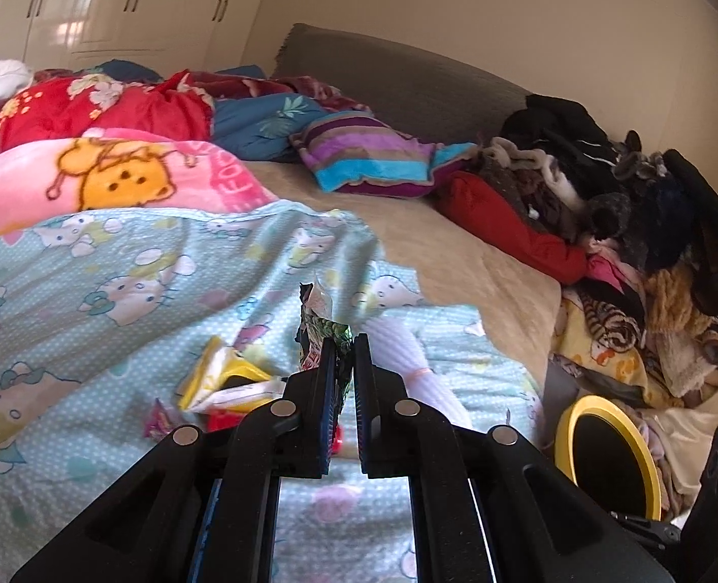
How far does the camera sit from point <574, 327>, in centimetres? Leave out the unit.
75.7

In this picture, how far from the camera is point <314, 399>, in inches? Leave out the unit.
3.3

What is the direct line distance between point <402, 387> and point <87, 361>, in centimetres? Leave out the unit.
24.9

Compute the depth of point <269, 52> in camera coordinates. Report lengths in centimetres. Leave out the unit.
197.3

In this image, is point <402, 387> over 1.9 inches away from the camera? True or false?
true

